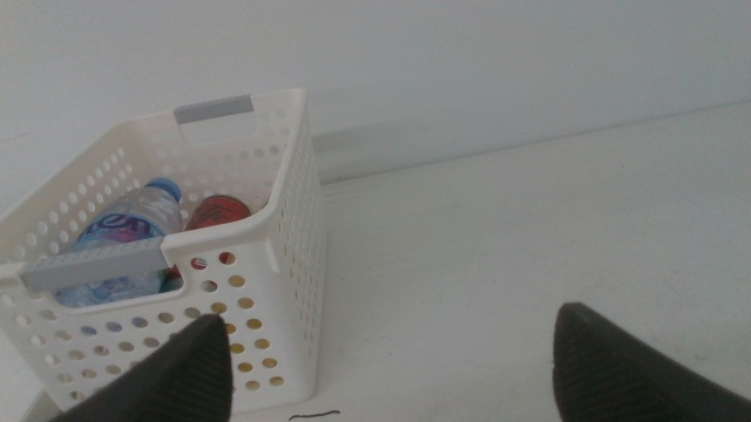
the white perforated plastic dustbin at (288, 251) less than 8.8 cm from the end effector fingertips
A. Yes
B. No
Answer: B.
